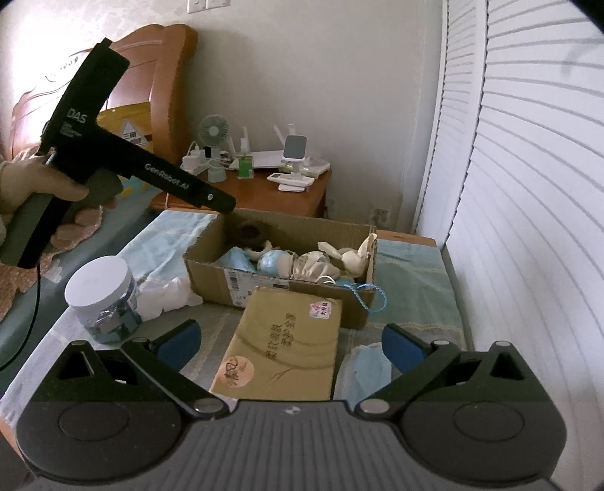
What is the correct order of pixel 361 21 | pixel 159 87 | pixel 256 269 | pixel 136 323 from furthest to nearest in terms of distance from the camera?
pixel 159 87 → pixel 361 21 → pixel 256 269 → pixel 136 323

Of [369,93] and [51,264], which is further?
[369,93]

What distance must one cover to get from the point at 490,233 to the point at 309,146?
0.764 m

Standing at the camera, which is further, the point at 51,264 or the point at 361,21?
the point at 361,21

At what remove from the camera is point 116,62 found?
12.5 centimetres

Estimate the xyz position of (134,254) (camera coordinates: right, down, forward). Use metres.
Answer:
(-0.281, -0.009, 0.445)

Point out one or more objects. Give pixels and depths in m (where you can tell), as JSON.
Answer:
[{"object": "white lid", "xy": [100, 298], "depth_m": 0.263}, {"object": "tan tissue pack", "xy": [283, 344], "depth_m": 0.237}, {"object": "blue cord", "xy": [368, 297]}, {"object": "cardboard box", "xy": [302, 274]}, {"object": "blue face mask", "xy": [364, 372], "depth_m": 0.240}]

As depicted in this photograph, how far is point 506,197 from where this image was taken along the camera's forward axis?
270mm

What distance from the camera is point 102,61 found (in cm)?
11.5

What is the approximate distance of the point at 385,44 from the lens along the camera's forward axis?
67.3 centimetres

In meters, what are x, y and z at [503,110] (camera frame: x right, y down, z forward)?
(0.285, -0.202, 0.261)

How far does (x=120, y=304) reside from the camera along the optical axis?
286mm

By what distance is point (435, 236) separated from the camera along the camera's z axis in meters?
0.682

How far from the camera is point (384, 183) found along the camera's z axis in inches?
37.82

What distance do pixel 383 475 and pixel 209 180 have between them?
90.0 cm

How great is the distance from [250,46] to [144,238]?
77.2cm

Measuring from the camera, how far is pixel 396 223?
1.034m

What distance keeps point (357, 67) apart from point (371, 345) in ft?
2.860
